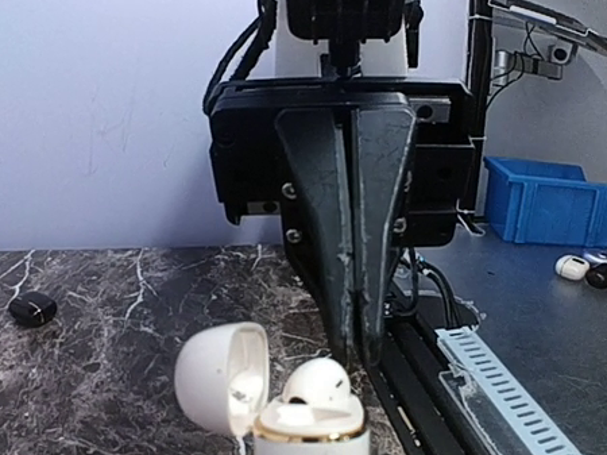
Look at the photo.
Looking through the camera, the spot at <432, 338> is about 438 mm away.
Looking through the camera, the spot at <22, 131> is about 626 mm away.
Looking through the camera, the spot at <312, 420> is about 77 mm away.
